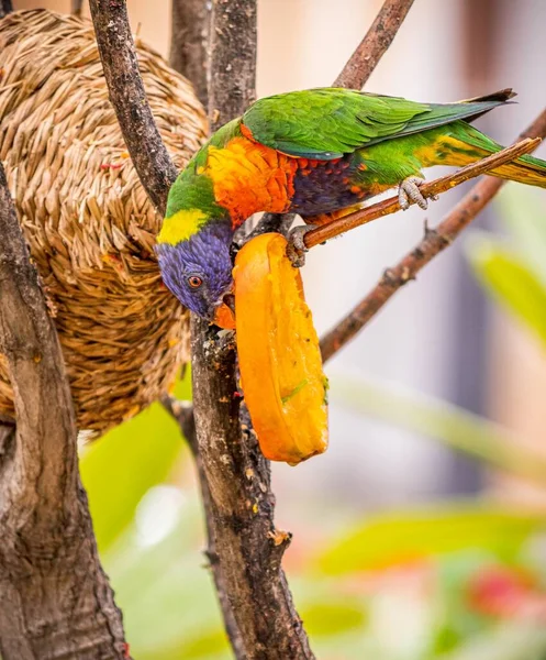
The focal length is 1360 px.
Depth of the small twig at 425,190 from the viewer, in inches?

It's roughly 30.7 in from the lens.

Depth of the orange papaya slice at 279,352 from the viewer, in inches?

It's roughly 29.4 in from the lens.

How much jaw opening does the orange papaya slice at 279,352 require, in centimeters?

About 4.4 cm, judging by the image.

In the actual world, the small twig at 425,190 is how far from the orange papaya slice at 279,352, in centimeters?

The distance is about 12.8 cm.

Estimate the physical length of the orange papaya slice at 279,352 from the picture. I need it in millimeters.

Roughly 127 mm at its longest.

